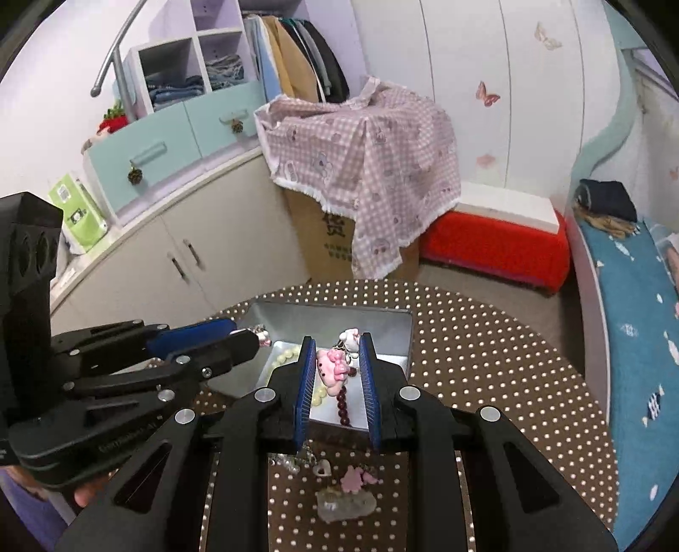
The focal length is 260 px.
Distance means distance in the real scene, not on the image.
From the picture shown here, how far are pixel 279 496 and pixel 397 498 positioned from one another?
0.303ft

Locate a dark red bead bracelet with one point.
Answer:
(342,408)

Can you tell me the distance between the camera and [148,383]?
0.08m

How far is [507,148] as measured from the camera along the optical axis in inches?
38.84

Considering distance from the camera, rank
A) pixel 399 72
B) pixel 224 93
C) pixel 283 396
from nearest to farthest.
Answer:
pixel 283 396 < pixel 224 93 < pixel 399 72

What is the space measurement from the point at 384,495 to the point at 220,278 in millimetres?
889

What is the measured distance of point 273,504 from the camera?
14.8cm

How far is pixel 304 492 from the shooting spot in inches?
6.11

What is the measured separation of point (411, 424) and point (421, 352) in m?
0.18

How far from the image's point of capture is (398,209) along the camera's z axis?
0.81 meters

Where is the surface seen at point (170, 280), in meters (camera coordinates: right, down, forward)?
(-0.519, -0.007, 0.718)

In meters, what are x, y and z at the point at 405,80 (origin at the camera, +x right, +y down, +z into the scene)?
(0.369, -1.048, 1.020)

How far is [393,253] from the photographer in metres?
0.83

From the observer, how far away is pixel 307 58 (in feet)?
2.89

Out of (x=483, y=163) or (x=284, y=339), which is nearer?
(x=284, y=339)

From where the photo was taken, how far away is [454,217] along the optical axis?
1.07 meters

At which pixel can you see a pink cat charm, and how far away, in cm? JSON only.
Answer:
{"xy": [331, 367], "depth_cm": 11.8}

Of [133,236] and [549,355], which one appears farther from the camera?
[133,236]

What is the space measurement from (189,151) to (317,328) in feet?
2.83
